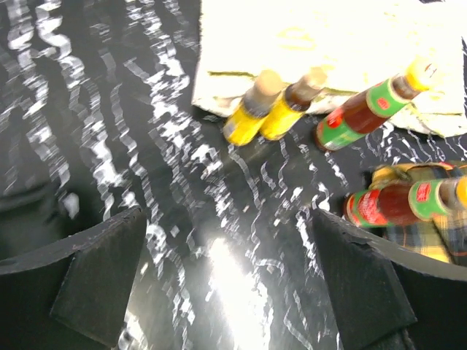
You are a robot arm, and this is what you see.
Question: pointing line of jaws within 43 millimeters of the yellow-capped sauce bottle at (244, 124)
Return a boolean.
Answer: False

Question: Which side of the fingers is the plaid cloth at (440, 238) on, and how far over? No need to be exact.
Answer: 31 centimeters to the right

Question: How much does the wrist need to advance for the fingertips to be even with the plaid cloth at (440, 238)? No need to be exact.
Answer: Approx. 12 centimeters

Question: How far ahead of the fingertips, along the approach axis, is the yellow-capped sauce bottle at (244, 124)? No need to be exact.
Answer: Approx. 19 centimeters

